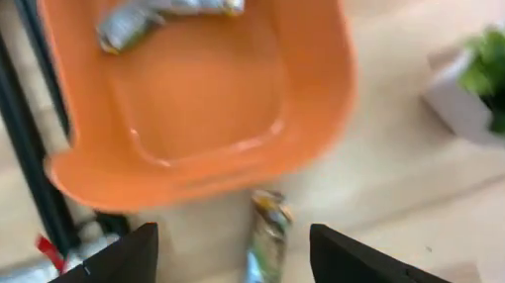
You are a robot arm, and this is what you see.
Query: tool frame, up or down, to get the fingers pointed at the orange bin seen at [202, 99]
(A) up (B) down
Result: A
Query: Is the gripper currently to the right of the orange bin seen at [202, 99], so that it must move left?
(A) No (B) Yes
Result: B
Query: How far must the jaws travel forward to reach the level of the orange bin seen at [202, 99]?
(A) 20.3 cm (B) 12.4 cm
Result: A
